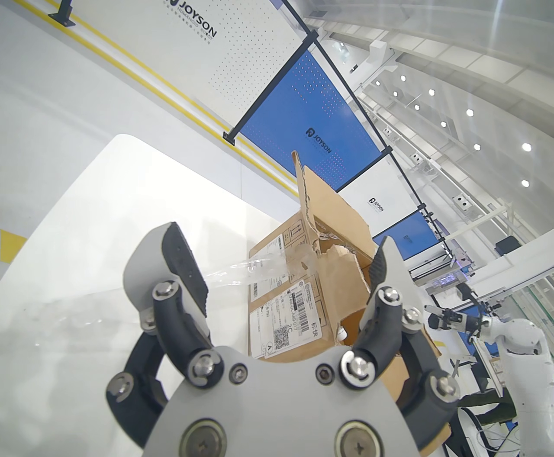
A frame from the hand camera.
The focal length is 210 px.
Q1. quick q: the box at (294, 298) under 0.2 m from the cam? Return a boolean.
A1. False

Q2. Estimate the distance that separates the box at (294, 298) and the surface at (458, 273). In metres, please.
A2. Roughly 5.97 m.

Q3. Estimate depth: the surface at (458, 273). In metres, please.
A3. Roughly 4.59 m.

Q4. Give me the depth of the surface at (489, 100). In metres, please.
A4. Roughly 4.76 m.

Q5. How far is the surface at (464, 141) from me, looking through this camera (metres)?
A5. Roughly 5.88 m.

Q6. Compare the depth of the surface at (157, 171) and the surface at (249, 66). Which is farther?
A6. The surface at (249, 66).

